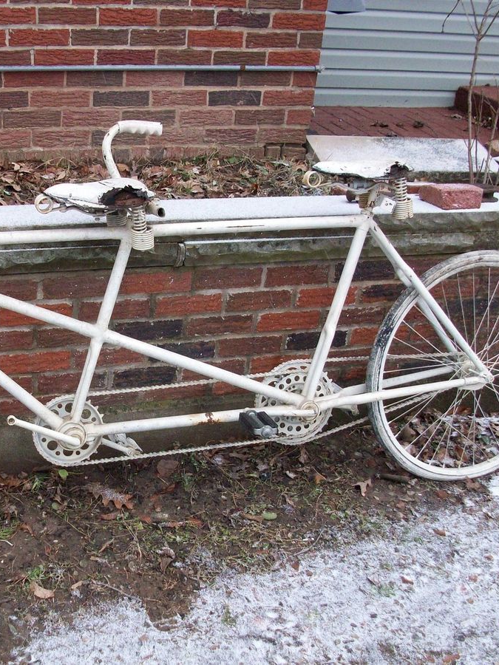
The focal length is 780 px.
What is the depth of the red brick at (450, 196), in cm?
294.9
